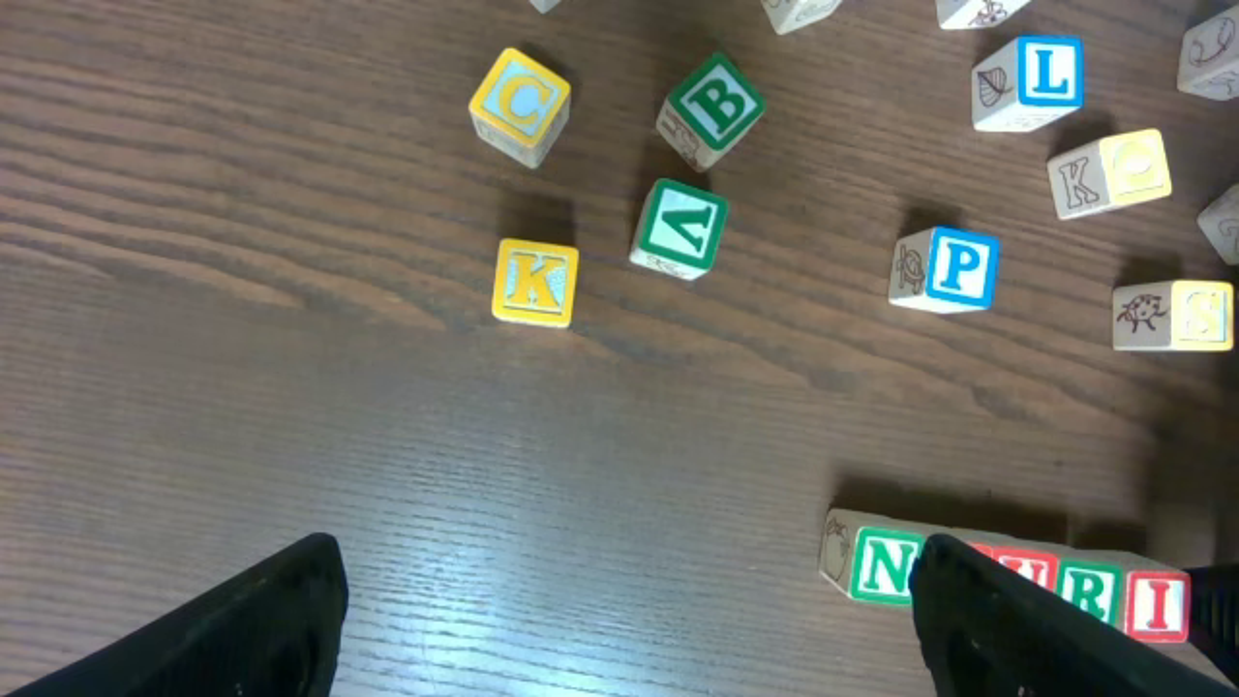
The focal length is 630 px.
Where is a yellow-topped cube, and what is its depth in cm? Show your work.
Position in the image: (535, 270)
Opposite edges: (530, 324), (540, 245)
Size in the image = sqrt((540 - 530)^2 + (324 - 245)^2) = 80 px
Actual size: about 3.0 cm
Distance from the camera = focal length * actual size / size in the image = 630 * 3.0 / 80 = 23.6 cm
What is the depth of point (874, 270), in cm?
28.6
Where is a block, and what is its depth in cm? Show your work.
Position in the image: (711, 113)
Opposite edges: (674, 148), (744, 78)
Size in the image = sqrt((744 - 674)^2 + (148 - 78)^2) = 99 px
Actual size: about 3.9 cm
Distance from the camera = focal length * actual size / size in the image = 630 * 3.9 / 99 = 24.8 cm
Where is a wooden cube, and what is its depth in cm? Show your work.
Position in the image: (1030, 78)
Opposite edges: (1028, 37), (1028, 130)
Size in the image = 130 - 37 = 93 px
Actual size: about 3.9 cm
Distance from the camera = focal length * actual size / size in the image = 630 * 3.9 / 93 = 26.4 cm
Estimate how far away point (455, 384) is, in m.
0.266
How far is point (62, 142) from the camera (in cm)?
25.0
